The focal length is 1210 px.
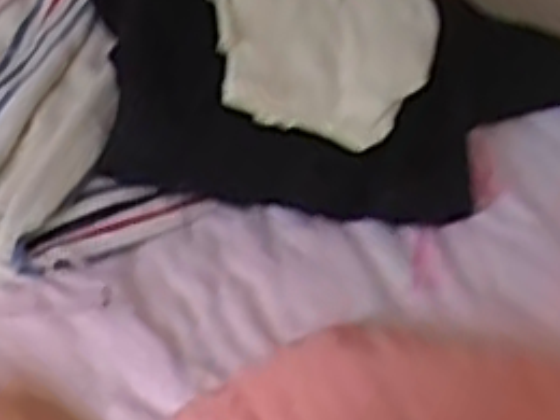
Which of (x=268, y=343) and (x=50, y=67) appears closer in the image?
(x=268, y=343)

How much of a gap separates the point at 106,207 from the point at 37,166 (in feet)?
0.222

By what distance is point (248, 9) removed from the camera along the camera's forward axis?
1.008m

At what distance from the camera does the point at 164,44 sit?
101.1cm

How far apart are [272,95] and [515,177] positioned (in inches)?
9.62

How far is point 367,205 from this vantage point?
3.455 feet

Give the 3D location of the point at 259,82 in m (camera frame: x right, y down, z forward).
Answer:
(-0.017, -0.106, 1.010)

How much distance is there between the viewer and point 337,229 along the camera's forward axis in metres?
1.058

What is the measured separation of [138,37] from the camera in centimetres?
101.4

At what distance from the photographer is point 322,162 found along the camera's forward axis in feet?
3.421

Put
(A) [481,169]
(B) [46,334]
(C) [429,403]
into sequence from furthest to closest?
(A) [481,169] > (B) [46,334] > (C) [429,403]

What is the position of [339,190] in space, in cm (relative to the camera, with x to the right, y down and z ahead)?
(5.1, -1.7, 105.1)

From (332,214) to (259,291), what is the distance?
0.350 feet

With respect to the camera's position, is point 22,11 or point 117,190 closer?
point 117,190

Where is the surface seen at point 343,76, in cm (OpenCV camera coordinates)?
(5.4, -11.4, 103.4)

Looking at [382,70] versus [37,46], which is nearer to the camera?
[382,70]

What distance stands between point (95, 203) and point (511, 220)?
14.35 inches

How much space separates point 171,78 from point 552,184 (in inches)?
14.12

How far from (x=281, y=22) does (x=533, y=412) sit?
38.3cm

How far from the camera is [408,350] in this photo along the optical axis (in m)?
0.894

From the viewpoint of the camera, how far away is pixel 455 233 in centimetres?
105.2

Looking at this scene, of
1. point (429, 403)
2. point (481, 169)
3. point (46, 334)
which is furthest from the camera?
point (481, 169)

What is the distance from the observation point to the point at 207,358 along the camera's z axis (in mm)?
972
